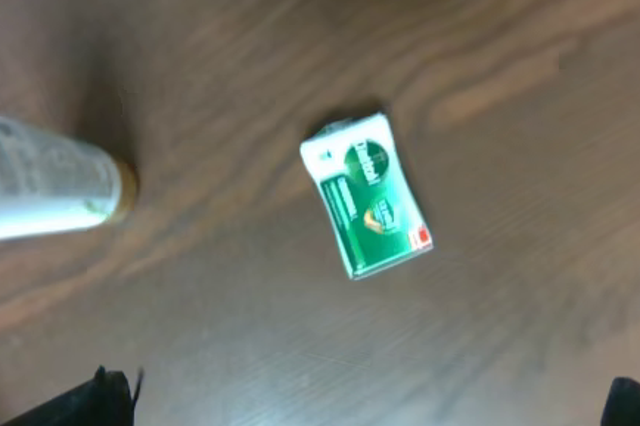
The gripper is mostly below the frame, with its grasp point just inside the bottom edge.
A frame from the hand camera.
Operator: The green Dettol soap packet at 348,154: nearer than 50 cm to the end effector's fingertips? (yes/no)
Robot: Yes
